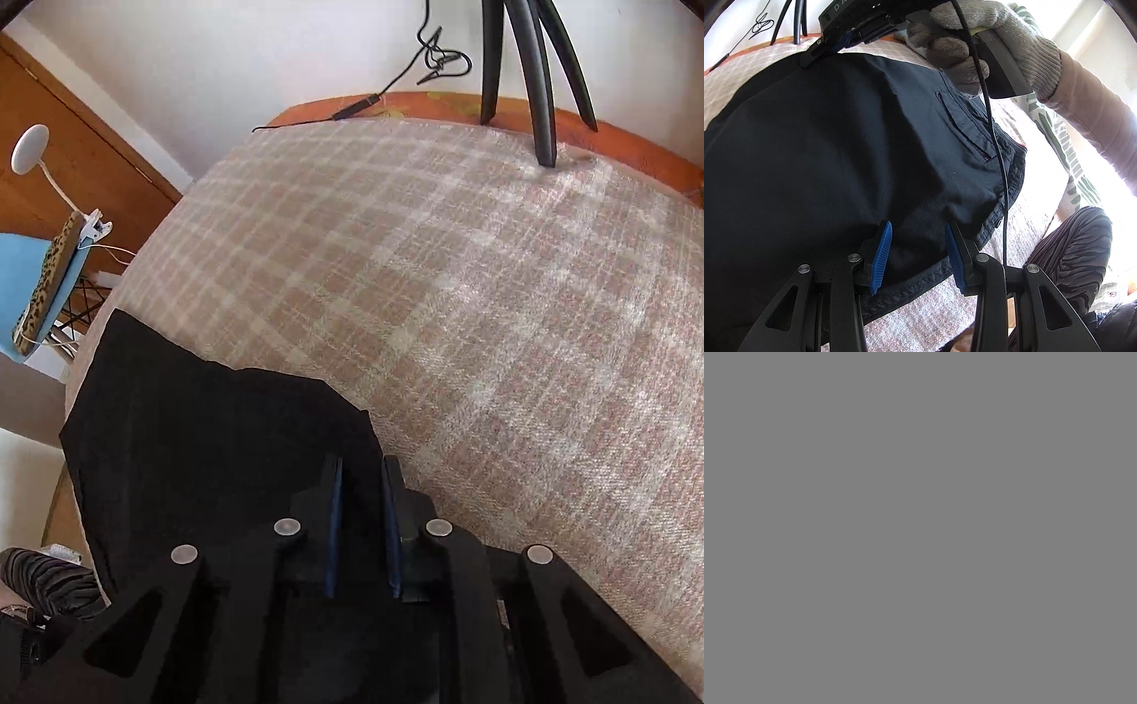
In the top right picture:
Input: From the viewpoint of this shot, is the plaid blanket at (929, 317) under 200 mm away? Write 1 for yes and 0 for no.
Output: 1
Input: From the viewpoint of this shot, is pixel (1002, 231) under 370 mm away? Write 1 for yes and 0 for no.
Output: 1
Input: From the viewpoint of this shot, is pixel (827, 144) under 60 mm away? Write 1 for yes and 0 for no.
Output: 0
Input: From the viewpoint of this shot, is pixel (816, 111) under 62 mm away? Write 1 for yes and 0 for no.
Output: 0
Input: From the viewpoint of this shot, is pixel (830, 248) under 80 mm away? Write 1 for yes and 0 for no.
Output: 0
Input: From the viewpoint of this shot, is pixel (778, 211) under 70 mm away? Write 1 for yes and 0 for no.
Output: 0
